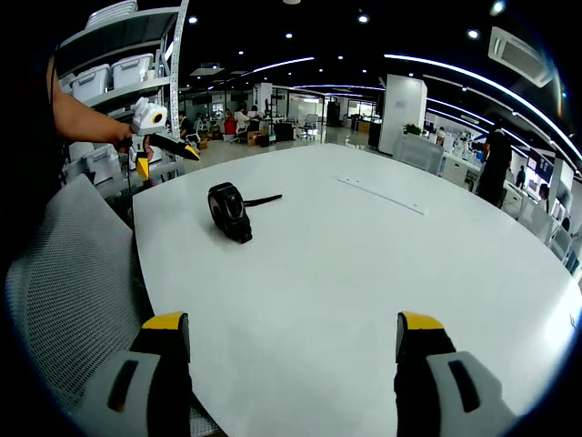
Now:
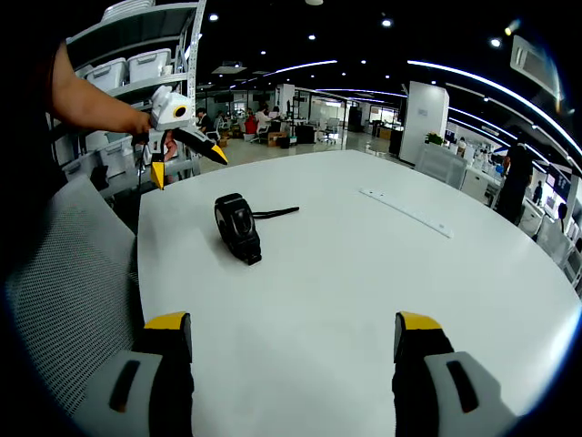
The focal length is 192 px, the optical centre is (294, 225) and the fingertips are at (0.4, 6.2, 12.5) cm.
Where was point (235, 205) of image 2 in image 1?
[228, 191]
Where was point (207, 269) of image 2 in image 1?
[202, 250]
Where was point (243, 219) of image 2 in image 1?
[235, 203]
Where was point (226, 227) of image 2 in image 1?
[220, 211]
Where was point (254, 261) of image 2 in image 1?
[246, 239]
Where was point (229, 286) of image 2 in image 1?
[223, 264]
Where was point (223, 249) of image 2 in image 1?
[216, 233]
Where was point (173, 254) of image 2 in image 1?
[171, 241]
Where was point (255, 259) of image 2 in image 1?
[247, 237]
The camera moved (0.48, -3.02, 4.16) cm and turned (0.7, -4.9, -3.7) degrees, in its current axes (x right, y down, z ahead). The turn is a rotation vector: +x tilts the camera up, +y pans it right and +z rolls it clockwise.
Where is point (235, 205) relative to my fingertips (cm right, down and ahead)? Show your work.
In image 1: (228, 191)
Lens distortion: too large to triangulate
Depth ≈ 27.2 cm
Right of the camera ≈ -8.6 cm
Down from the camera ≈ -2.9 cm
Offset = (right, down, depth) - fingertips = (-8.6, -2.9, 27.2) - (0.4, 6.2, 12.5) = (-9.0, -9.1, 14.7) cm
Would closing now pinch that exact spot? no
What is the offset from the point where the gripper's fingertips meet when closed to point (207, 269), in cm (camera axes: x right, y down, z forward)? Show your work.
In image 1: (202, 250)
Lens distortion: too large to triangulate
Depth ≈ 26.8 cm
Right of the camera ≈ -13.2 cm
Down from the camera ≈ 6.7 cm
Offset = (right, down, depth) - fingertips = (-13.2, 6.7, 26.8) - (0.4, 6.2, 12.5) = (-13.6, 0.5, 14.3) cm
Would closing now pinch that exact spot? no
